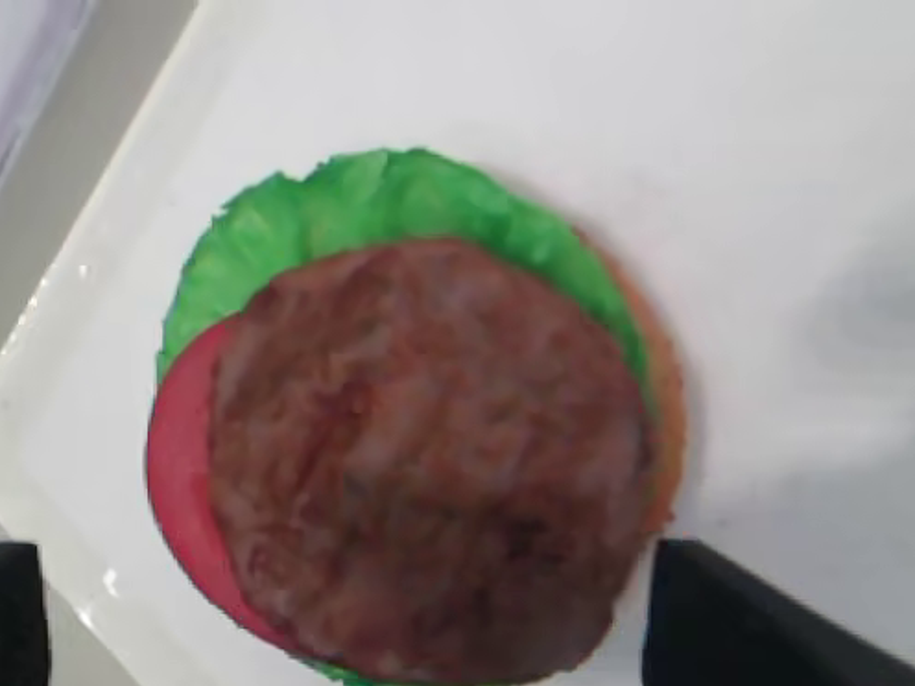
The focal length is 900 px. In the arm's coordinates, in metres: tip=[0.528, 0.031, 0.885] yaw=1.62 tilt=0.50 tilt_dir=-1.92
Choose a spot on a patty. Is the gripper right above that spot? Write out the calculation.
Patty: at (438, 454)
Where the gripper would land: (530, 454)
Gap right in the image ≈ 0.002 m
Gap up in the image ≈ 0.014 m
Image right, in the arm's axes = (cos(yaw), sin(yaw)) = (cos(1.62), sin(1.62)) = (-0.049, 0.999)
Image up, in the arm's axes = (-sin(yaw), cos(yaw)) = (-0.999, -0.049)
Move = gap right × image right + gap up × image up = 0.002 × (-0.049, 0.999) + 0.014 × (-0.999, -0.049) = (-0.014, 0.001) m
Target = tip + move = (0.528, 0.031) + (-0.014, 0.001) = (0.514, 0.032) m
Distance to move = √((-0.014)² + 0.001²) = 0.014 m
Lined up (within 0.02 m)? 0.014 < 0.02, so yes
